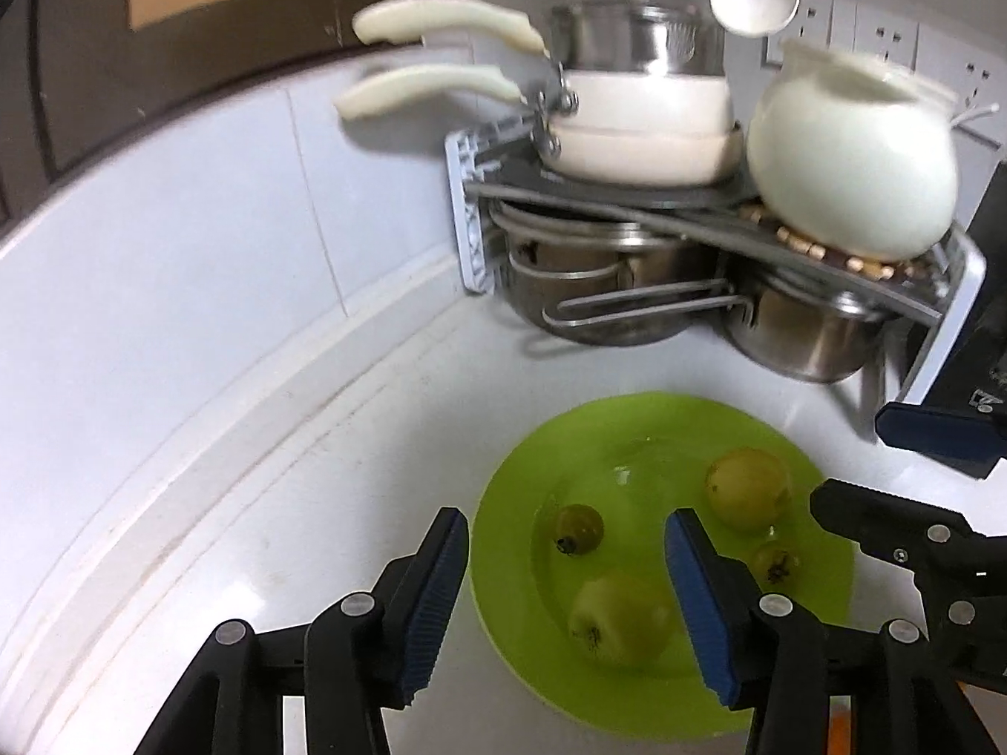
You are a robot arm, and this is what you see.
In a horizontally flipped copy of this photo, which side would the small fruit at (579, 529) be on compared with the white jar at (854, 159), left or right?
right

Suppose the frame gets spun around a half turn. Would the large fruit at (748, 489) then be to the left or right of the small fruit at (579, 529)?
left

